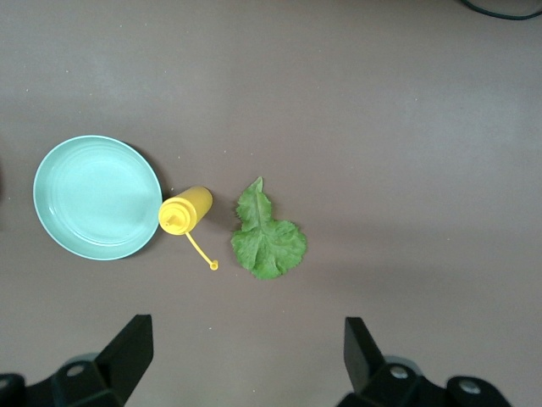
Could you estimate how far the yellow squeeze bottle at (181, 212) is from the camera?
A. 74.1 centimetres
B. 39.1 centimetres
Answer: B.
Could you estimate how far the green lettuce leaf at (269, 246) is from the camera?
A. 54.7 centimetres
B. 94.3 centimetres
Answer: A.
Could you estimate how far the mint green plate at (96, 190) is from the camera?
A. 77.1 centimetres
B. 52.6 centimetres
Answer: B.
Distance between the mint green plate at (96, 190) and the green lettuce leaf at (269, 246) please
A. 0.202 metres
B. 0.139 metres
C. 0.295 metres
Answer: C.
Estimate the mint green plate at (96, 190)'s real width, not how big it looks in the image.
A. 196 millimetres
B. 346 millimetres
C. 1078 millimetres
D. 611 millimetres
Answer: A.
